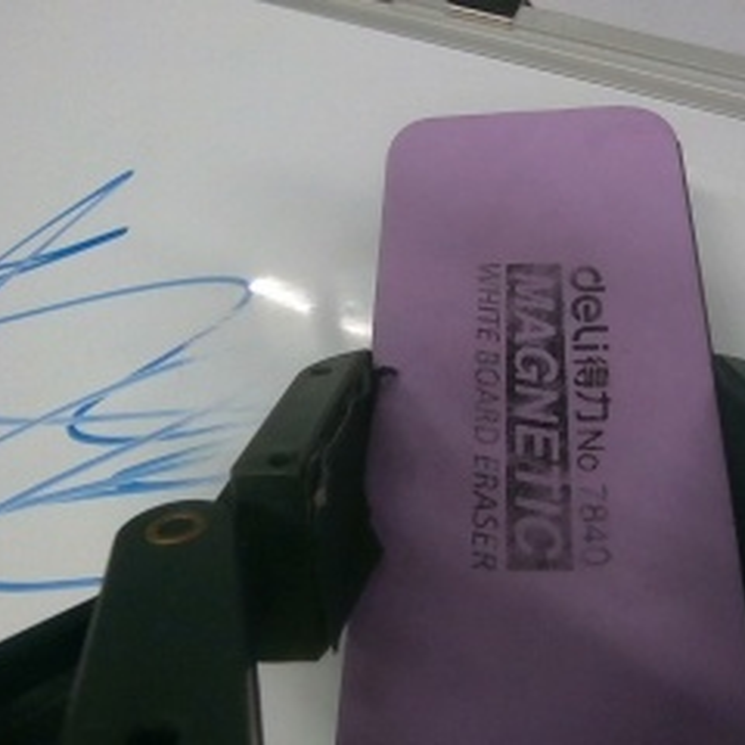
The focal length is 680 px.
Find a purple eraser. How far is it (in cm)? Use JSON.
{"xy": [550, 625], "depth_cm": 7.6}
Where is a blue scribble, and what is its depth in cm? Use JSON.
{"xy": [144, 451], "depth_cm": 12.8}
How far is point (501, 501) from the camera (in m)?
0.082
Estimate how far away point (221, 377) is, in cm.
13.3
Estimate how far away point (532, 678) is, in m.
0.074
